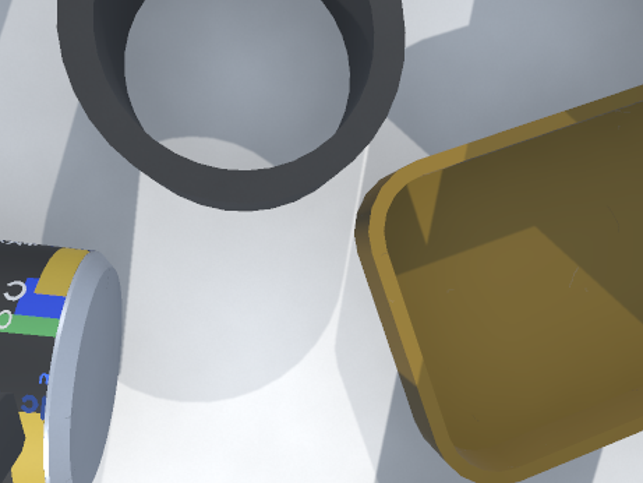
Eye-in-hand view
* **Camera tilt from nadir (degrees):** 6 deg
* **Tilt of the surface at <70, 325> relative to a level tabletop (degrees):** 52 deg
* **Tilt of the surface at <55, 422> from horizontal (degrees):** 44 deg
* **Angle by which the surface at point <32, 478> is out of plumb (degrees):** 58 deg
